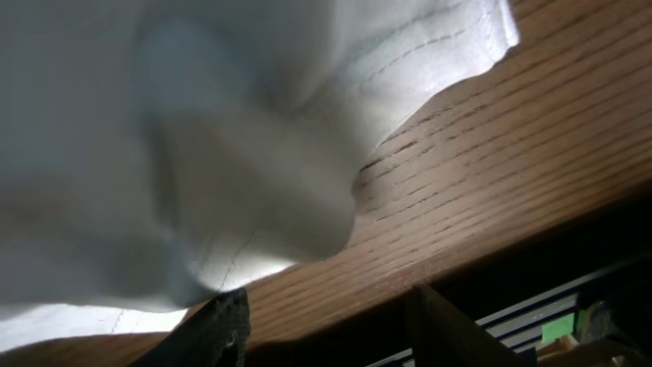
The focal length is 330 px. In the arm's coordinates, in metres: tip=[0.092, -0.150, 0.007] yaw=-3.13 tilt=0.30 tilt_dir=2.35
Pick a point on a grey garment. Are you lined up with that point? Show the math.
Grey garment: at (200, 112)
Spot straight below the gripper: (313, 247)
Error right in the image ≈ -0.024 m
Error up in the image ≈ 0.052 m
Image right, in the arm's axes = (cos(yaw), sin(yaw)) = (cos(-3.13), sin(-3.13)) = (-1.000, -0.012)
Image up, in the arm's axes = (-sin(yaw), cos(yaw)) = (0.012, -1.000)
Move = error right × image right + error up × image up = -0.024 × (-1.000, -0.012) + 0.052 × (0.012, -1.000) = (0.025, -0.052) m
New position = tip + move = (0.092, -0.150) + (0.025, -0.052) = (0.117, -0.202) m
Length of the move = √(0.025² + (-0.052)²) = 0.058 m
Lined up (within 0.02 m)? 0.058 ≥ 0.02, so no
